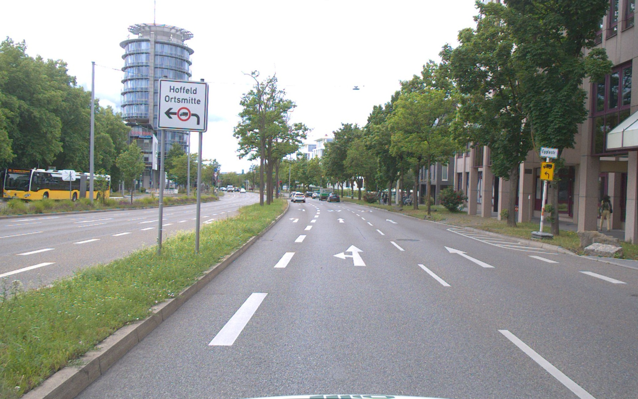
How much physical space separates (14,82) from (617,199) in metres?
54.7

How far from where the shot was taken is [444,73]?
2404cm

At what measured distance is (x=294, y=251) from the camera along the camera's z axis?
14924mm

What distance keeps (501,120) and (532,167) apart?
8.13 metres

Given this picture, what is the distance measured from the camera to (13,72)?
5384cm

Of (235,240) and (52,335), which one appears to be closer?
(52,335)

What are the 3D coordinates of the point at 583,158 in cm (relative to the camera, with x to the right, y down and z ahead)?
(1135, -159, 2346)

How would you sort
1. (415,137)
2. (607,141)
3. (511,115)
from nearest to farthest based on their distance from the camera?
(607,141), (511,115), (415,137)

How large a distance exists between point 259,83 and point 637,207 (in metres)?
31.5

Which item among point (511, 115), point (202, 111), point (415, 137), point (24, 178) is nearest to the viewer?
point (202, 111)

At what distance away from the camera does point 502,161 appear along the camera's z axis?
25.8 meters

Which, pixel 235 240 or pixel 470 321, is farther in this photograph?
pixel 235 240

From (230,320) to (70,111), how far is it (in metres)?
62.3

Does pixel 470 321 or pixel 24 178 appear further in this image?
pixel 24 178

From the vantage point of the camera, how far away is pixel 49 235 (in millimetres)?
18733

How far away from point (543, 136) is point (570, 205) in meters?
14.9

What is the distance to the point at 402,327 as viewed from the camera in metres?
6.35

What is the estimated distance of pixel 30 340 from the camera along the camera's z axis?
176 inches

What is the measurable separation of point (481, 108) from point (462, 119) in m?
4.93

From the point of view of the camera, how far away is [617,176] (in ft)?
88.0

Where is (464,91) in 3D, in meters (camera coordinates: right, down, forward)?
(5.91, -4.22, 22.63)

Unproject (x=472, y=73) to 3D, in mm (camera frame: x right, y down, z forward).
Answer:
(6125, -4830, 22217)

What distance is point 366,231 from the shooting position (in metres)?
22.8
